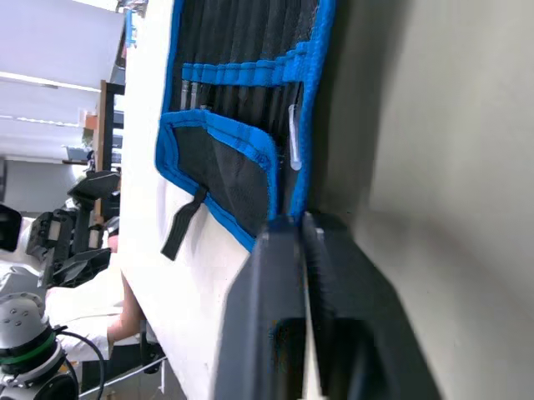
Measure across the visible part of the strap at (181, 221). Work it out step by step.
Physical span: about 5.8 cm
Endpoints: (165, 256), (200, 185)
Apparent span = sqrt((200 - 165)^2 + (256 - 185)^2) = 79 px
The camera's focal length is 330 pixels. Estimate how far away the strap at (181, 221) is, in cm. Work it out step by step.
Distance = focal length * physical span / apparent span = 330 * 5.8 / 79 = 24.2 cm
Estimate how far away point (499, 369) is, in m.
0.070
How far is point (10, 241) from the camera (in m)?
0.293
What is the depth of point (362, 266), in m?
0.075
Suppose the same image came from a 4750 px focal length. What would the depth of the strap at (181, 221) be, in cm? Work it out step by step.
Distance = focal length * physical span / apparent span = 4750 * 5.8 / 79 = 348.7 cm
